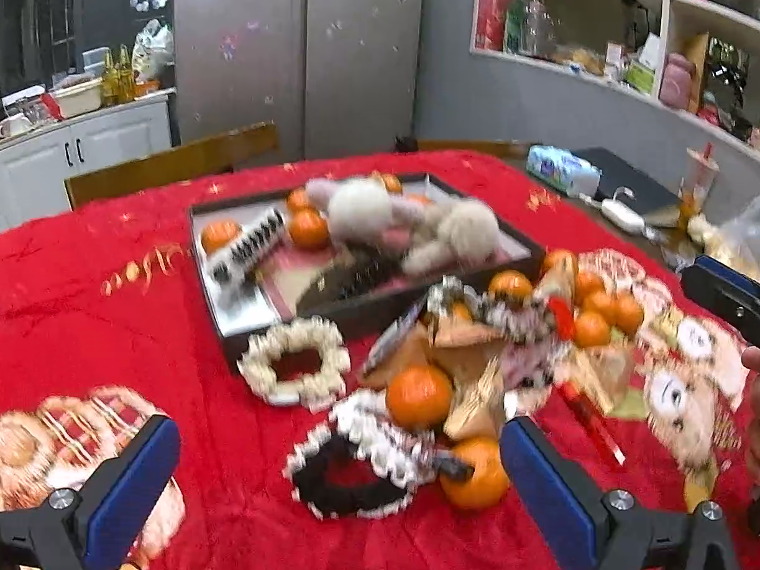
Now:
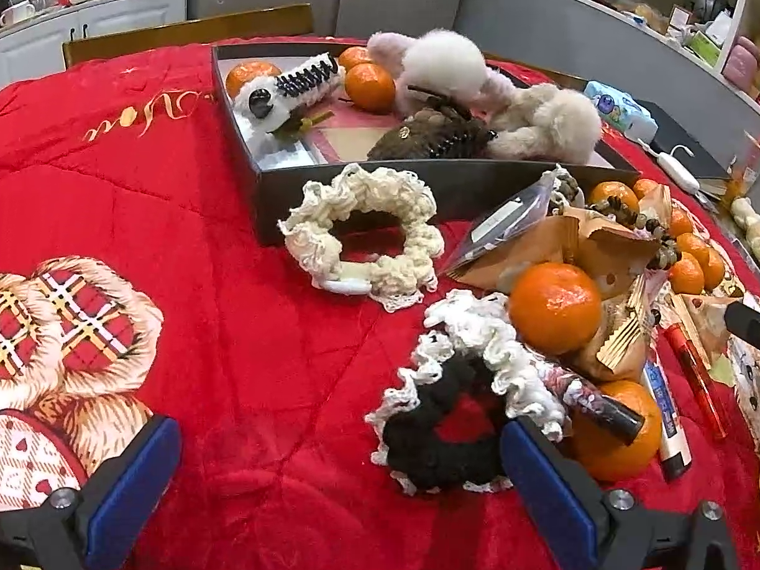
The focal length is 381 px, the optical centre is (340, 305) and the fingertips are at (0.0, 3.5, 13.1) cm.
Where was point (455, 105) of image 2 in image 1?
[365, 244]
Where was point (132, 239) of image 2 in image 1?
[149, 374]
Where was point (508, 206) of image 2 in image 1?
[392, 327]
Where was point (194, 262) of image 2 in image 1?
[190, 389]
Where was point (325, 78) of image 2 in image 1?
[272, 231]
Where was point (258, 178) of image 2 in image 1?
[221, 336]
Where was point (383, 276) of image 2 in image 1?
[305, 390]
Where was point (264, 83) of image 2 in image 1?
[222, 257]
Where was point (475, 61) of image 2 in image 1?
[381, 202]
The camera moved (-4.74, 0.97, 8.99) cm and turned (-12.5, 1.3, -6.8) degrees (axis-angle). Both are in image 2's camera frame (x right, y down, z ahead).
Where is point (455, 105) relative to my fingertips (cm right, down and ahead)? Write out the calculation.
In image 1: (365, 244)
Lens distortion: too large to triangulate
Depth ≈ 20.7 cm
Right of the camera ≈ 7.2 cm
Down from the camera ≈ -12.5 cm
Offset = (right, down, depth) - fingertips = (7.2, -12.5, 20.7) - (0.0, 3.5, 13.1) = (7.2, -16.0, 7.6) cm
Would the fingertips close on that exact spot? no
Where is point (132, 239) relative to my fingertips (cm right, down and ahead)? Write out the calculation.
In image 1: (149, 374)
Lens distortion: too large to triangulate
Depth ≈ 15.6 cm
Right of the camera ≈ -9.7 cm
Down from the camera ≈ -3.1 cm
Offset = (right, down, depth) - fingertips = (-9.7, -3.1, 15.6) - (0.0, 3.5, 13.1) = (-9.7, -6.6, 2.5) cm
Would the fingertips close on that exact spot? no
